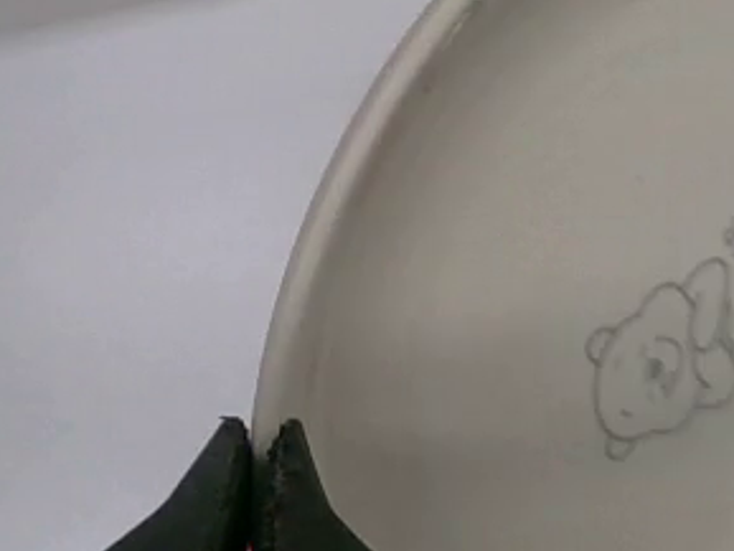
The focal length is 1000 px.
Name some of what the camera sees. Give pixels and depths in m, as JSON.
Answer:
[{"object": "cream plate", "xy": [707, 217], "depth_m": 0.169}]

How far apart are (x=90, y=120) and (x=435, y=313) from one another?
0.277 meters

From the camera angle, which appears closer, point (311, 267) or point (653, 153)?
point (311, 267)

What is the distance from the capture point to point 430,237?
0.500ft

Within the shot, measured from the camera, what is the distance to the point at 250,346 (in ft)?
1.227

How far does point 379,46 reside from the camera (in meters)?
0.406

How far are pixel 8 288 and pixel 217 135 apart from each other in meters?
0.100

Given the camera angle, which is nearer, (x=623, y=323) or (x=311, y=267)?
(x=311, y=267)

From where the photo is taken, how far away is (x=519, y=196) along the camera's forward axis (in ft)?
0.516

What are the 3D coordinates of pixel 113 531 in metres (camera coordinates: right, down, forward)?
(-0.093, 0.094, 0.355)

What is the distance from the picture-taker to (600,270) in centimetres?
16.3

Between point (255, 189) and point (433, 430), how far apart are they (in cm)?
24.7

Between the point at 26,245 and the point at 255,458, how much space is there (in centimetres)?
27.9

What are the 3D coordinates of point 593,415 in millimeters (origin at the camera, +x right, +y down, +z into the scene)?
(37, 23, 166)

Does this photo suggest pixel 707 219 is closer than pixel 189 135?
Yes

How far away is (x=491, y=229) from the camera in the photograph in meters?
0.156

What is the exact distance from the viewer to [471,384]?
15.7cm

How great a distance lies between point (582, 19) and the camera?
0.157m
